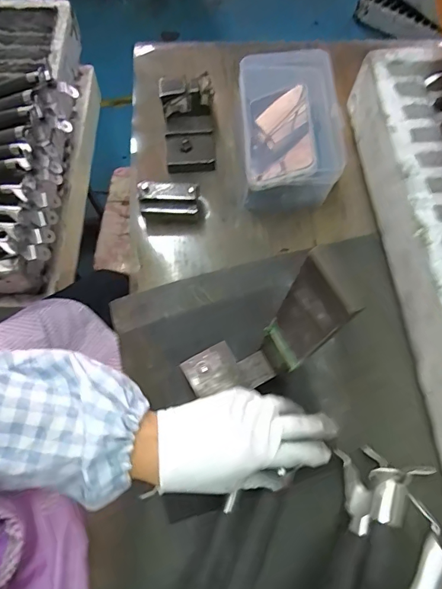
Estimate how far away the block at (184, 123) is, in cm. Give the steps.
Opposite edges: (184, 78), (194, 172)
Actual size ≈ 12.0 cm
Apparent size = √((194 - 184)² + (172 - 78)²) = 95 px
Focal length ≈ 440 px
Distance from the camera = focal length × actual size / apparent size = 440 × 12.0 / 95 = 55.6 cm
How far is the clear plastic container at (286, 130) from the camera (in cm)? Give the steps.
Opposite edges: (287, 51), (297, 208)
Actual size ≈ 19.8 cm
Apparent size = √((297 - 287)² + (208 - 51)²) = 157 px
Distance from the camera = focal length × actual size / apparent size = 440 × 19.8 / 157 = 55.5 cm
